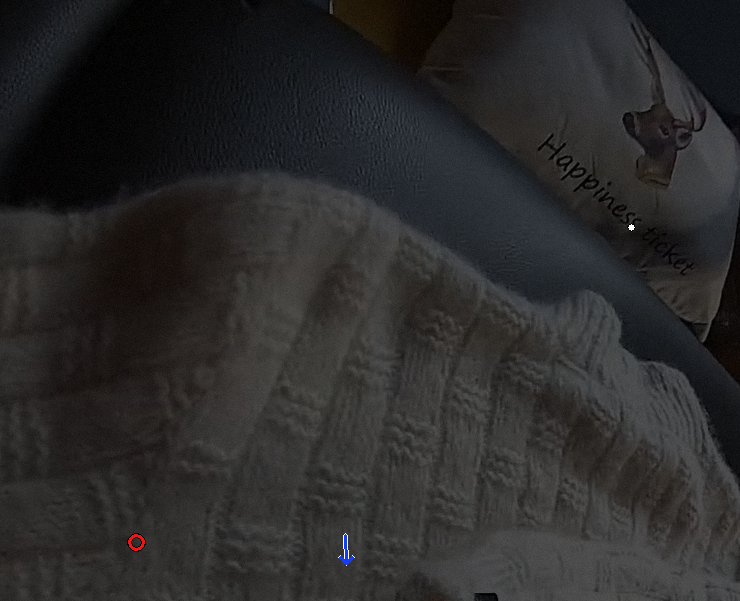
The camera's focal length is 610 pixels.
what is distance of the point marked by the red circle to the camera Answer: About 0.11m.
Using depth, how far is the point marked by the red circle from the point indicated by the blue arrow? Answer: About 0.06m.
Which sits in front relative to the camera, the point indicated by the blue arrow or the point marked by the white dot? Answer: The point indicated by the blue arrow.
